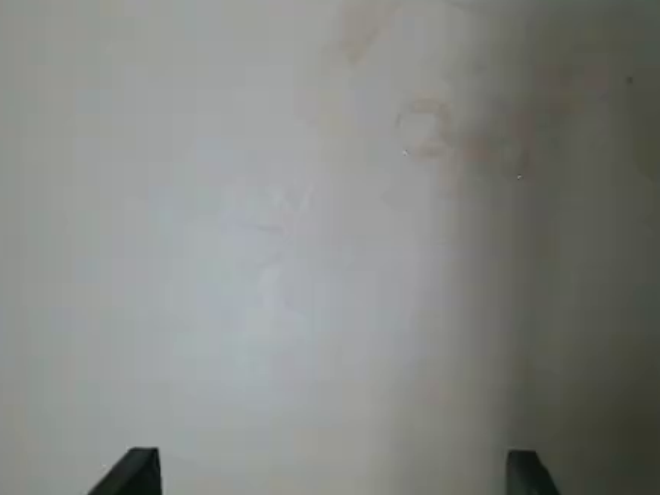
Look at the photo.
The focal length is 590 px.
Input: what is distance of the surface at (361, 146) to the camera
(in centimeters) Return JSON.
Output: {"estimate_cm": 56.3}
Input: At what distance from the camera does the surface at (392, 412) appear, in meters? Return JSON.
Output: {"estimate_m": 0.610}
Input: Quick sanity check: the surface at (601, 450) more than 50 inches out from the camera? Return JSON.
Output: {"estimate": false}
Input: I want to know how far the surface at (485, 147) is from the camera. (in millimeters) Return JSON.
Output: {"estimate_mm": 553}
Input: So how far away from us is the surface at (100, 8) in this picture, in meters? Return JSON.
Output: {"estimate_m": 0.562}
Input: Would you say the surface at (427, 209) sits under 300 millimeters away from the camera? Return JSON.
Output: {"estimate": false}
